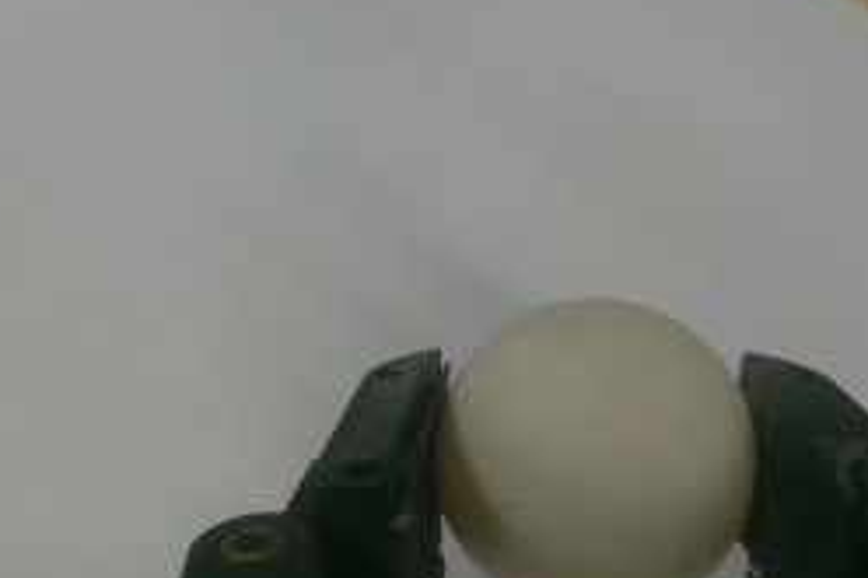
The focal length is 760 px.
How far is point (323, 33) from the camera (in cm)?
28.5
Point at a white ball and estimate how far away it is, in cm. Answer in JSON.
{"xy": [593, 425], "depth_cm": 8.5}
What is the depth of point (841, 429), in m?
0.082
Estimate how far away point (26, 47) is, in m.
0.269
